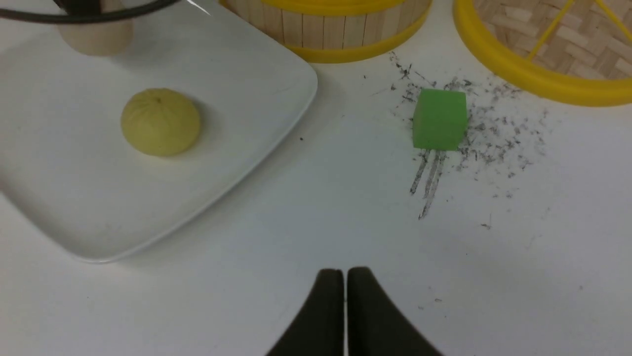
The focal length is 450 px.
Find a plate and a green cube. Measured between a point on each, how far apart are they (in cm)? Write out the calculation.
Plate: pixel (106, 197), depth ≈ 33.2 cm
Green cube: pixel (440, 117), depth ≈ 34.2 cm
Gap in the image plane ≈ 25.6 cm
Depth gap = 34.2 − 33.2 = 1.0 cm
Straight-line distance = √(gap in the image plane² + depth gap²) = √(25.6² + 1.0²) = 25.6 cm
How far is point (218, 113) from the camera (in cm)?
37.2
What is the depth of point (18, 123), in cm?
36.5
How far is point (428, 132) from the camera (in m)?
0.352
